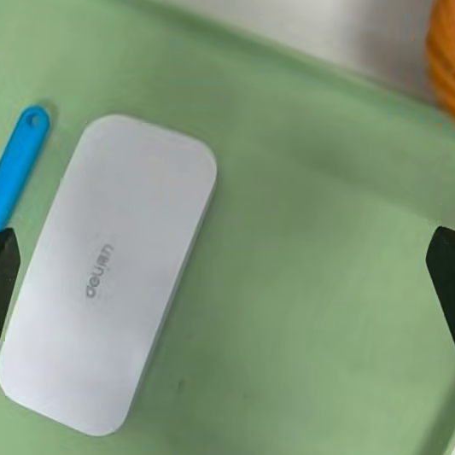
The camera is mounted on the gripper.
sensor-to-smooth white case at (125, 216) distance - 0.226 m
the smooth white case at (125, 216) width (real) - 0.060 m
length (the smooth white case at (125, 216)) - 0.129 m
